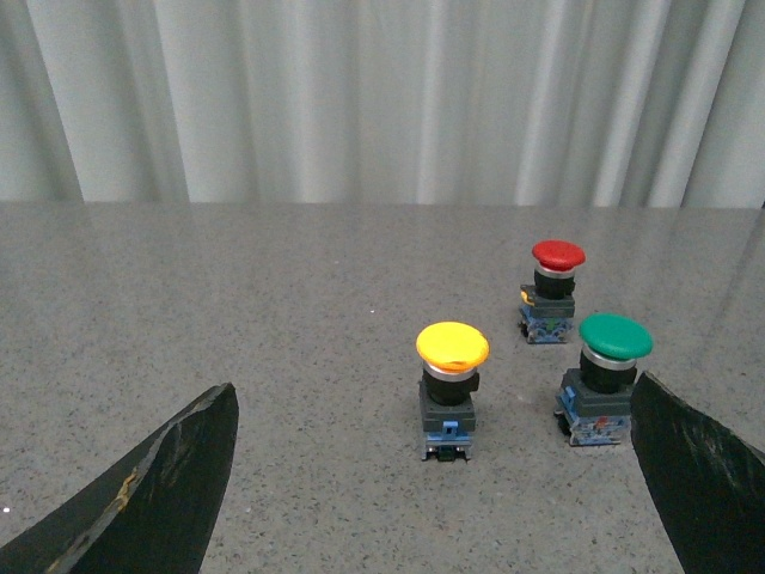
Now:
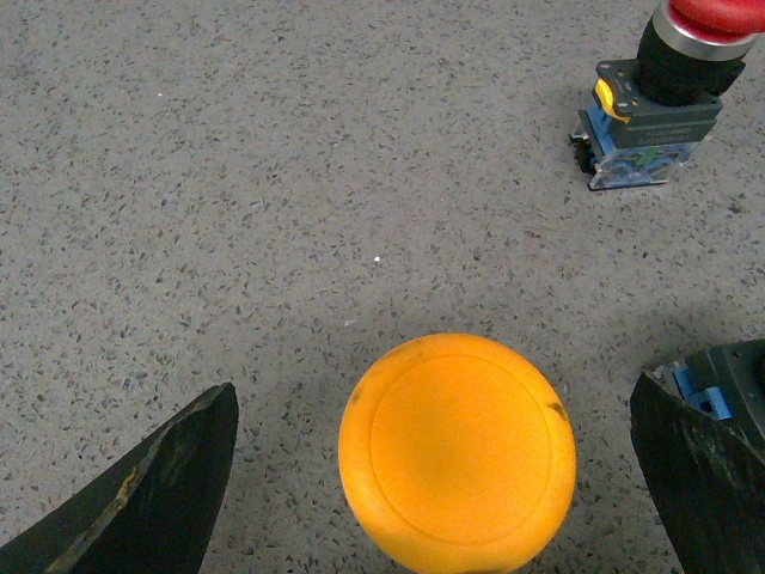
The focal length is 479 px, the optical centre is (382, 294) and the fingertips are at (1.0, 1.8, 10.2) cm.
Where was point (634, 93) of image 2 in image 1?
[536, 295]
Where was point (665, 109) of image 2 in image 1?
[549, 300]
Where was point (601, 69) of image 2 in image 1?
[523, 287]
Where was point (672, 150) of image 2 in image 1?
[561, 322]
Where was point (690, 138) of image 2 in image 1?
[565, 315]
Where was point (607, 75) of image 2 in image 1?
[525, 289]
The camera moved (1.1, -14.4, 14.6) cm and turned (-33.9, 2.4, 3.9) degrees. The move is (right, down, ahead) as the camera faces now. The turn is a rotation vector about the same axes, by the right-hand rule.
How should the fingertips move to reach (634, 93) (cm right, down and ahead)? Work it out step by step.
Match in image 1: (536, 295)
Lens distortion: small
With the camera's turn undone = (536, 295) rotated by (33.9, -2.4, -3.9) degrees = (532, -37)
Parallax in y = -37 - 93 = -130 px
Pixels from centre = -37 - 294 = -331 px
Depth = (focal length * move down - pixels from centre * move ahead) / parallax = (479 * (-14.4) - (-331) * 14.6) / (-130) = (-6897.6 - (-4832.6)) / (-130) = -2065 / (-130) = 15.9 cm
Right of the camera = (x - centre x) * depth / focal length = (634 - 382) * 15.9 / 479 = 8.4 cm
Down from the camera = (y - centre y) * depth / focal length = (93 - 294) * 15.9 / 479 = -6.7 cm
Offset = (right, down, depth) - fingertips = (8.4, -6.7, 15.9) - (1.0, 1.8, 10.2) = (7.4, -8.5, 5.7) cm
If I closed now, would that point be between the fingertips? no
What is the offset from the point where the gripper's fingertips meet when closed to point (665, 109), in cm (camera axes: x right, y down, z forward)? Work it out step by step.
Match in image 1: (549, 300)
Lens distortion: small
With the camera's turn undone = (549, 300) rotated by (33.9, -2.4, -3.9) degrees = (546, -31)
Parallax in y = -31 - 109 = -140 px
Pixels from centre = -31 - 294 = -325 px
Depth = (focal length * move down - pixels from centre * move ahead) / parallax = (479 * (-14.4) - (-325) * 14.6) / (-140) = (-6897.6 - (-4745)) / (-140) = -2152.6 / (-140) = 15.4 cm
Right of the camera = (x - centre x) * depth / focal length = (665 - 382) * 15.4 / 479 = 9.1 cm
Down from the camera = (y - centre y) * depth / focal length = (109 - 294) * 15.4 / 479 = -5.9 cm
Offset = (right, down, depth) - fingertips = (9.1, -5.9, 15.4) - (1.0, 1.8, 10.2) = (8.1, -7.7, 5.2) cm
If I closed now, would that point be between the fingertips? no
